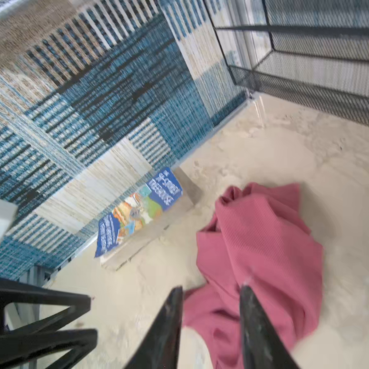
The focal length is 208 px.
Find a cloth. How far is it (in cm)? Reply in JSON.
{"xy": [258, 249], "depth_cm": 21.6}
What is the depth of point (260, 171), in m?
0.40
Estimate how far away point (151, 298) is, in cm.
33.8
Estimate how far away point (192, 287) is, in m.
0.32
